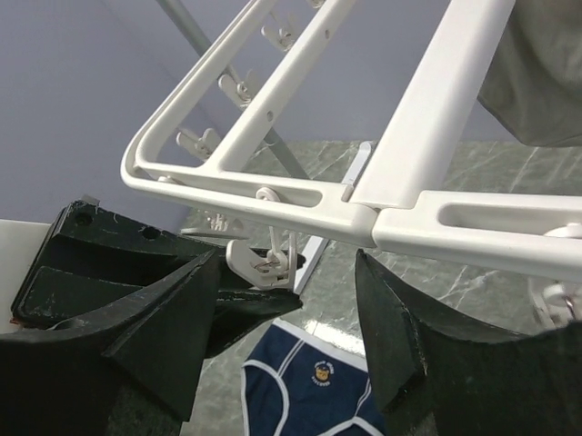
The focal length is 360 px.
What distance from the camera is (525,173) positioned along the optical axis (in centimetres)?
58.3

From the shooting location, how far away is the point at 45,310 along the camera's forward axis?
0.512ft

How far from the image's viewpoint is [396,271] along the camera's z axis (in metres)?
0.603

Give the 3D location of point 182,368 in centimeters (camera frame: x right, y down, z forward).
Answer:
(-3.4, 4.5, 10.4)

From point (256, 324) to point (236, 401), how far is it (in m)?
0.511

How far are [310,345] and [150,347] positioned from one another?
0.560m

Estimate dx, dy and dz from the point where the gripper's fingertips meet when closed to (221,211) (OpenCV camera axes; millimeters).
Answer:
(-29, -21, 10)

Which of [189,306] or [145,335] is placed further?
[189,306]

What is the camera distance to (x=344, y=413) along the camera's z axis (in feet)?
1.708

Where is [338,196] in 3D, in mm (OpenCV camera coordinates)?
(14, -7, 120)

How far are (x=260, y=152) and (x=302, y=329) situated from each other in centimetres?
51.6

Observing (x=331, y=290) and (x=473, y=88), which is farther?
(x=331, y=290)

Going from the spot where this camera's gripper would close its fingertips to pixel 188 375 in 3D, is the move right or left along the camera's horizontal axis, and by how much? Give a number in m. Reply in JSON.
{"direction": "left", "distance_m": 0.028}

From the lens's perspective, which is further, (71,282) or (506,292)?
(506,292)

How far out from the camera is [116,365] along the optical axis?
0.068 metres

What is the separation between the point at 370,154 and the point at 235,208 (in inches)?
25.35

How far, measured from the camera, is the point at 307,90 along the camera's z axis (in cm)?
75.0

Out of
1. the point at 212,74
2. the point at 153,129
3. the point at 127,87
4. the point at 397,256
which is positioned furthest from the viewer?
the point at 127,87

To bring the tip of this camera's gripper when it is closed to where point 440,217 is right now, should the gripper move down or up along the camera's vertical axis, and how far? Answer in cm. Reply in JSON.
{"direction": "up", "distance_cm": 1.8}

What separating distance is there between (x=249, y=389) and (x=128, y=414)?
604mm

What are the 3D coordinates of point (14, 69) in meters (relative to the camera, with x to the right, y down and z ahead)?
(-0.536, -0.278, 0.668)

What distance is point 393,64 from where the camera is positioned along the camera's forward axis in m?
0.604

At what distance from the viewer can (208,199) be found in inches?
6.19

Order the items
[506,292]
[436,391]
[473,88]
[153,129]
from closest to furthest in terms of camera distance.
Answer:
1. [436,391]
2. [473,88]
3. [153,129]
4. [506,292]

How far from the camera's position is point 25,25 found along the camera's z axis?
0.677m

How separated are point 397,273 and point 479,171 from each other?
23.5 cm

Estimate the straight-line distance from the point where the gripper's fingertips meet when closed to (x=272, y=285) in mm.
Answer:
32
